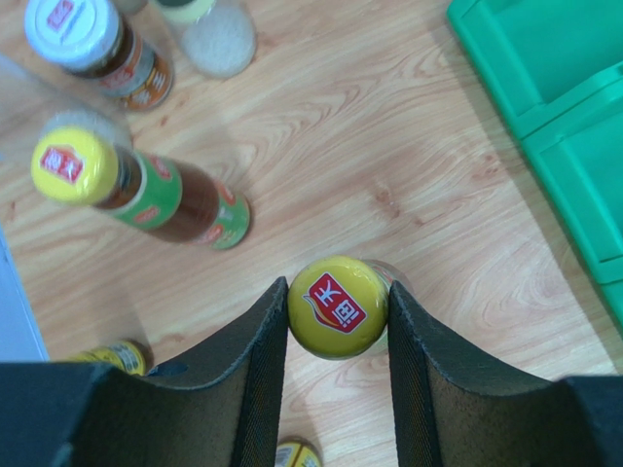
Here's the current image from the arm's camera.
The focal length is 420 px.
Prompt: in the picture how much farther away the spot at pixel (65, 289) is than the brown bottle at (338, 307)
In cm, please. Tell me briefly.
Response: Approximately 25.5 centimeters.

Prompt: Compare the depth of the spot at pixel (572, 341) and the spot at pixel (203, 195); which is closer to the camera? Tell me briefly.
Response: the spot at pixel (203, 195)

Prompt: Along the viewing direction, how far away is the spot at pixel (41, 412) in cm? Tell me briefly.
Response: It's roughly 3.4 centimeters from the lens.

Prompt: Which is further into the scene, the spot at pixel (216, 238) or the spot at pixel (161, 282)? Tell me briefly.
Response: The spot at pixel (161, 282) is deeper.

Prompt: distance camera the spot at pixel (94, 119)
In cm, please. Tell me briefly.
Response: Depth: 34.6 centimeters.

Prompt: Please compute the straight-line distance between the brown bottle at (338, 307) and the spot at pixel (216, 238). In cm, please. Tell me briefly.
Response: Approximately 19.2 centimeters.

